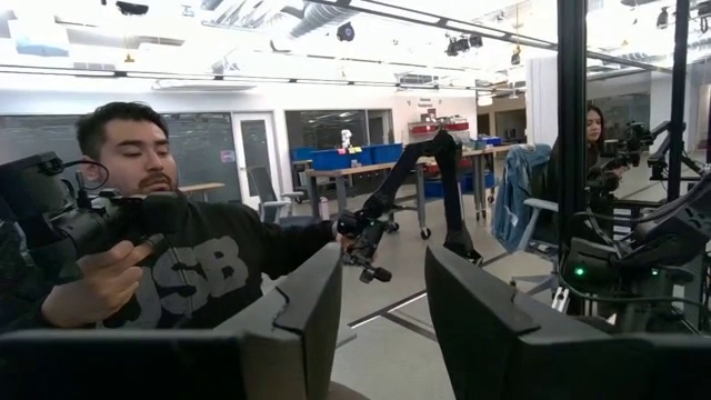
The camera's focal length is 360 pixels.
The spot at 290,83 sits 17.0 feet from the camera.
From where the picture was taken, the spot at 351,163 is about 12.4 feet away.
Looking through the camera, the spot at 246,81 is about 16.3 feet away.
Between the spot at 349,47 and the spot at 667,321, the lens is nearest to the spot at 667,321.
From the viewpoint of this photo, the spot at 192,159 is 16.0 feet away.
